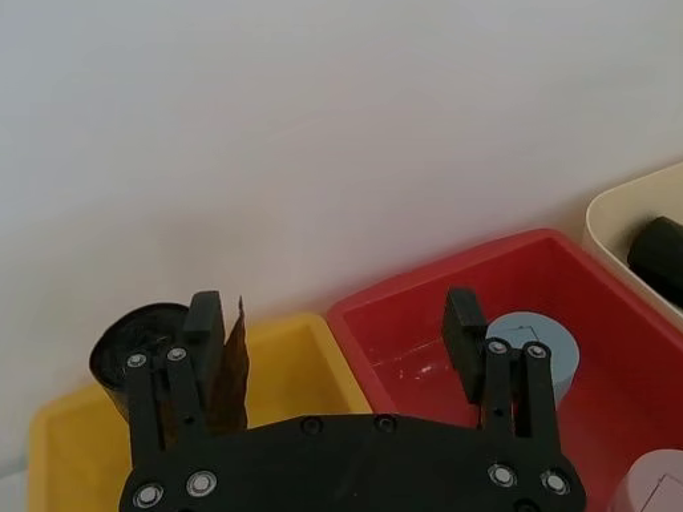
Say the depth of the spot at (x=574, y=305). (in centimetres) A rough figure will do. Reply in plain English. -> Maybe 39 cm.
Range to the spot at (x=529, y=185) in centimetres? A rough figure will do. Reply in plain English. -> I'd estimate 40 cm.
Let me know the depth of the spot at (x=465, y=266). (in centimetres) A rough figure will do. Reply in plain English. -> The depth is 38 cm.
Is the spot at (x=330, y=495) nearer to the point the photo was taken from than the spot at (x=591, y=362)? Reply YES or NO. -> YES
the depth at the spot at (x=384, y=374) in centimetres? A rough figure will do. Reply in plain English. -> It's about 38 cm away.
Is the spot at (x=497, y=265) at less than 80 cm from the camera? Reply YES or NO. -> YES
